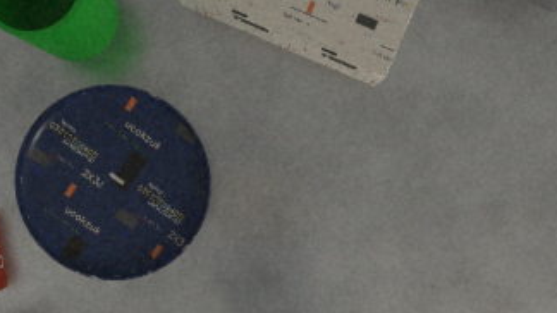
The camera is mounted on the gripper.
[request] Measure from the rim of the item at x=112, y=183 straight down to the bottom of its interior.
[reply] 0.4 inches
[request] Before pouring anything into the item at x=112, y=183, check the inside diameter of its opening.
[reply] 5.0 inches
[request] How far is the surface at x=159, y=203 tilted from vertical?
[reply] 90 deg
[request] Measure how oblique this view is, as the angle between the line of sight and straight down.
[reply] 2 deg
